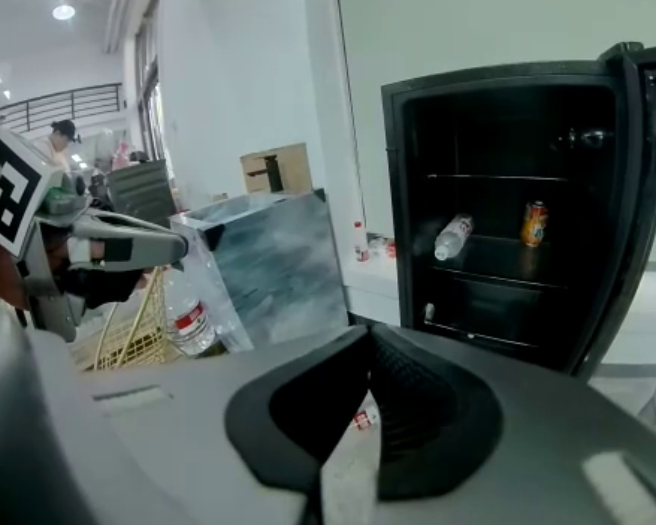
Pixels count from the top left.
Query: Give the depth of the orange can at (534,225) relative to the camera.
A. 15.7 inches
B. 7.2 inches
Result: A
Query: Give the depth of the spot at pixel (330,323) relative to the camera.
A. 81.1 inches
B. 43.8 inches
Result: B
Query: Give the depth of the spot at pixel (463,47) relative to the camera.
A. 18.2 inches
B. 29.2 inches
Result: A
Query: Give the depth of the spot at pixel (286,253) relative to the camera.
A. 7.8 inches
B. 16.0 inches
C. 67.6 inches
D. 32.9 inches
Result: D
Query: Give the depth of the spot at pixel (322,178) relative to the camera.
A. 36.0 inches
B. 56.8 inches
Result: A
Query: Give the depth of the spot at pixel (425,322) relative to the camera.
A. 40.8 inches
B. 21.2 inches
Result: B
